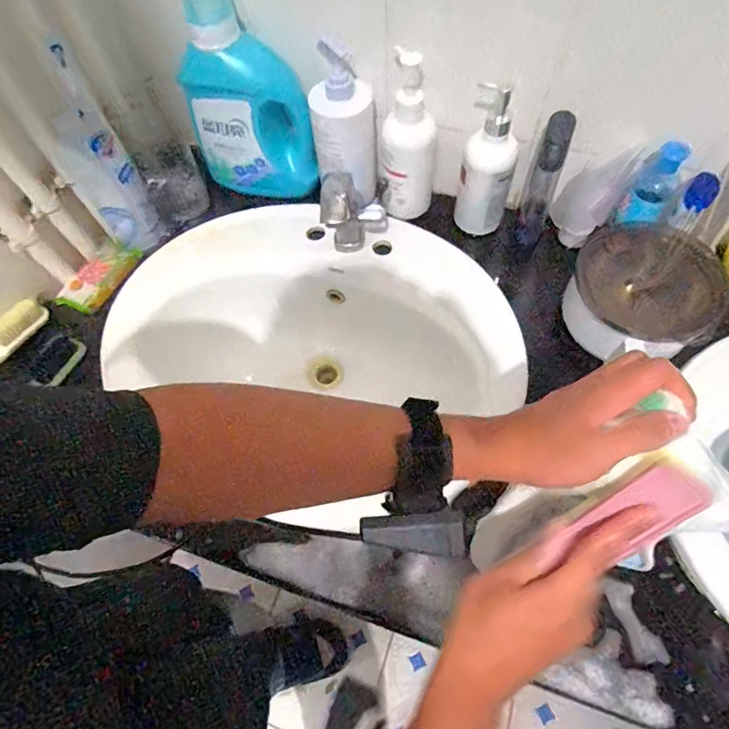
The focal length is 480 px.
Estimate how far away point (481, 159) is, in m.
0.595
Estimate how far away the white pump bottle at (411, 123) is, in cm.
63.3
